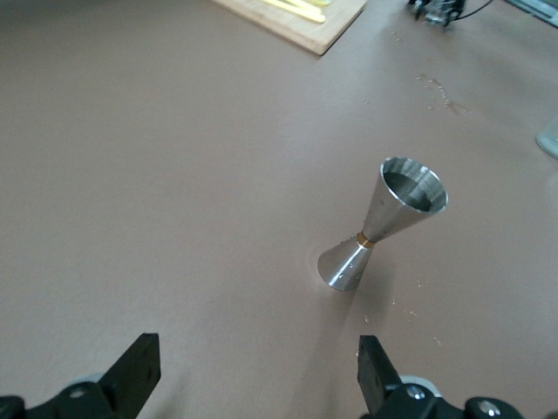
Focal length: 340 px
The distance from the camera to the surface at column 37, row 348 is 7.7 inches.
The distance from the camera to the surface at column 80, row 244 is 9.5 inches.
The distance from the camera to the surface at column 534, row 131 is 25.0 inches.
